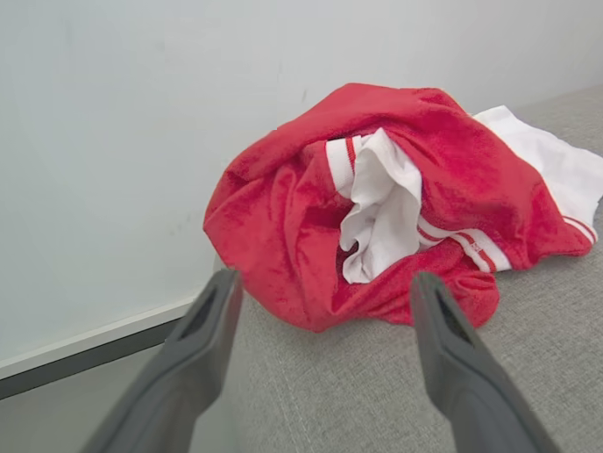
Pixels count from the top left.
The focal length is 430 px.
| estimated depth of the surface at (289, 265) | 0.225 m |
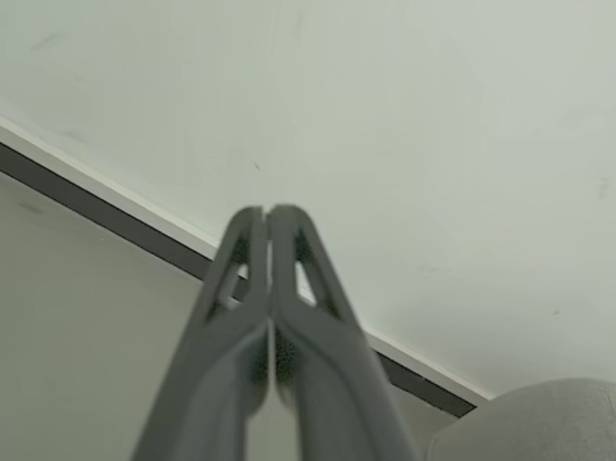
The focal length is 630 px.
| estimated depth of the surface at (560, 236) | 0.840 m |
